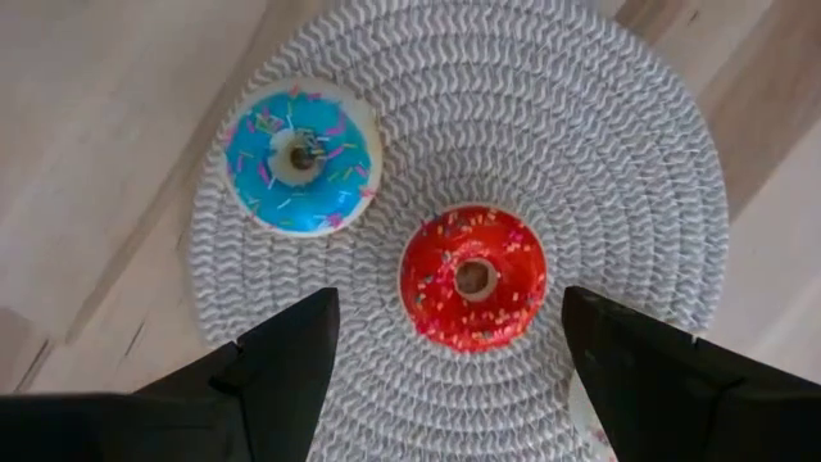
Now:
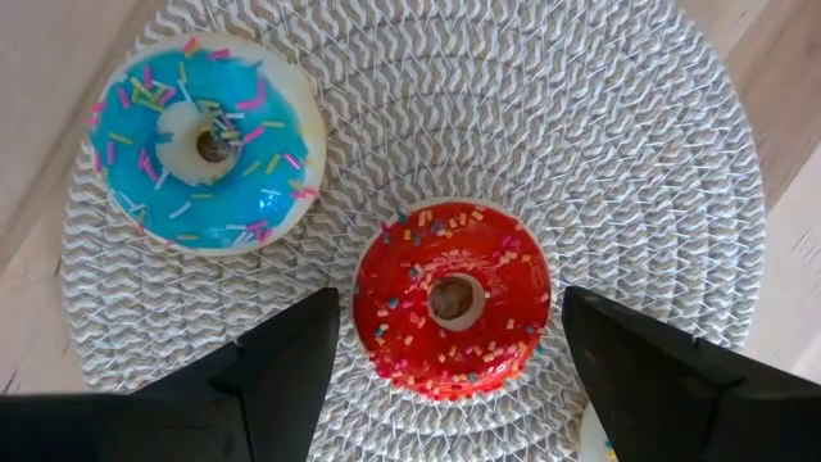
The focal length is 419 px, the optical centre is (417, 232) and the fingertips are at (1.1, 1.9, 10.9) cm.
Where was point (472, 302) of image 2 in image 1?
[487, 280]
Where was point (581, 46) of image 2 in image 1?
[578, 86]
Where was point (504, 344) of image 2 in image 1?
[511, 311]
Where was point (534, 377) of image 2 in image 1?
[534, 343]
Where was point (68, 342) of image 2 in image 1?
[185, 297]
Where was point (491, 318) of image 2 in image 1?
[501, 292]
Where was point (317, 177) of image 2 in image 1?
[376, 182]
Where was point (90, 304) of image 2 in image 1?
[207, 270]
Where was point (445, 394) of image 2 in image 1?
[466, 348]
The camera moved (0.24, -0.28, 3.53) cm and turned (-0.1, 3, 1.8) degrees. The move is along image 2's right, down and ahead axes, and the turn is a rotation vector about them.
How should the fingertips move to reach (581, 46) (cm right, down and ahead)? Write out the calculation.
Same point in image 1: (578, 86)
Lens distortion: small
With the camera's turn undone = (578, 86) rotated by (0.1, -3, -1.8) degrees = (549, 83)
Disparity in y = 83 - 46 = 37 px
Pixels from centre = 83 - 232 = -149 px
Depth = (focal length * move down - pixels from centre * move ahead) / disparity = (419 * (-0.28) - (-149) * 3.53) / 37 = (-117.32 - (-525.97)) / 37 = 408.65 / 37 = 11.0 cm
Right of the camera = (x - centre x) * depth / focal length = (581 - 417) * 11.0 / 419 = 4.3 cm
Down from the camera = (y - centre y) * depth / focal length = (46 - 232) * 11.0 / 419 = -4.9 cm
Offset = (right, down, depth) - fingertips = (4.3, -4.9, 11.0) - (1.1, 1.9, 10.9) = (3.2, -6.8, 0.1) cm
Is that point where the fingertips would close? no
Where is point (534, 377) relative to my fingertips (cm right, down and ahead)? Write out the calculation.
Same point in image 1: (534, 343)
Lens distortion: small
With the camera's turn undone = (534, 343) rotated by (0.1, -3, -1.8) degrees = (514, 337)
Disparity in y = 337 - 377 = -40 px
Pixels from centre = 337 - 232 = 105 px
Depth = (focal length * move down - pixels from centre * move ahead) / disparity = (419 * (-0.28) - 105 * 3.53) / (-40) = (-117.32 - 370.65) / (-40) = -487.97 / (-40) = 12.2 cm
Right of the camera = (x - centre x) * depth / focal length = (534 - 417) * 12.2 / 419 = 3.4 cm
Down from the camera = (y - centre y) * depth / focal length = (377 - 232) * 12.2 / 419 = 4.2 cm
Offset = (right, down, depth) - fingertips = (3.4, 4.2, 12.2) - (1.1, 1.9, 10.9) = (2.3, 2.3, 1.3) cm
Is that point where the fingertips would close? no
